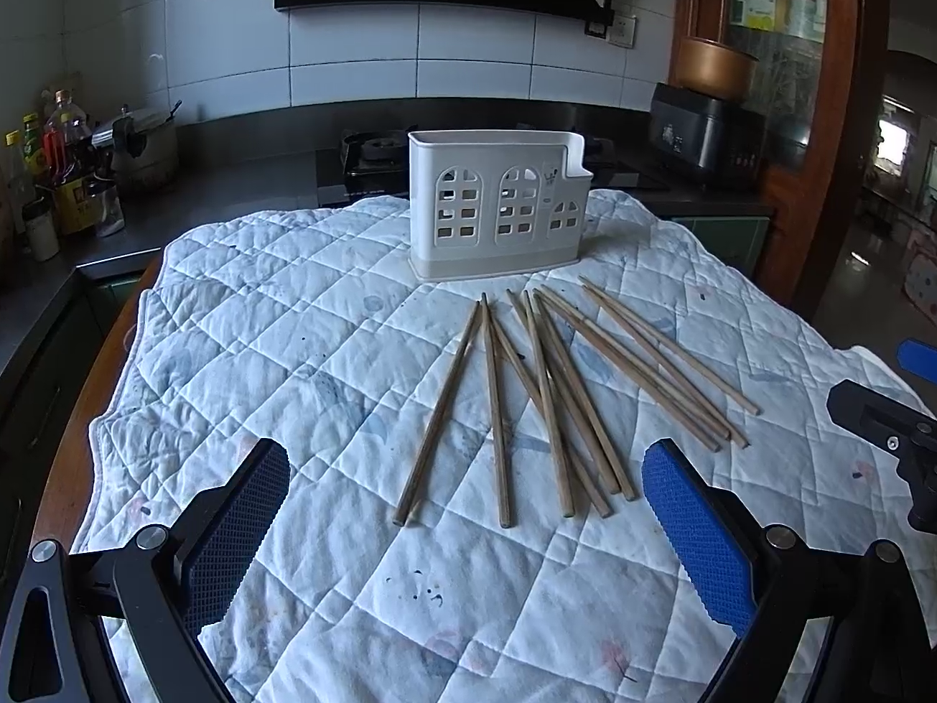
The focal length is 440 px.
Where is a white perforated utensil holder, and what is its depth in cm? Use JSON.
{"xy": [497, 202], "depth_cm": 42.2}
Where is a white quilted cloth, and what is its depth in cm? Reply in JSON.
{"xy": [454, 646], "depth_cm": 17.0}
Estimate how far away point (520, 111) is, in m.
1.146
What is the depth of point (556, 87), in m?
1.158
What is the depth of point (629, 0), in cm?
103.7
